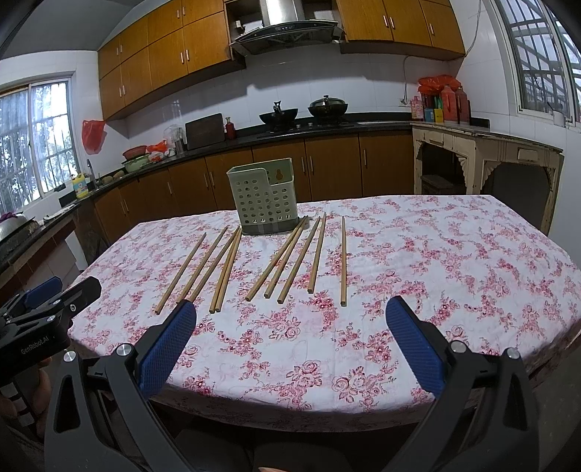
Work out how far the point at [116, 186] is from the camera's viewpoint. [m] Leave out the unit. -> 1.453
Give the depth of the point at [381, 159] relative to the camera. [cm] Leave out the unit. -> 146.2
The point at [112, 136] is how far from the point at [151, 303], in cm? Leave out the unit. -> 264.3
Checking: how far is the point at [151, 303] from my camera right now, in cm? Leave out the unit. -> 32.8
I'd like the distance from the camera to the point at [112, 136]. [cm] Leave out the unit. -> 182.2
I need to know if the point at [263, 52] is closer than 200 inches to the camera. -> Yes.
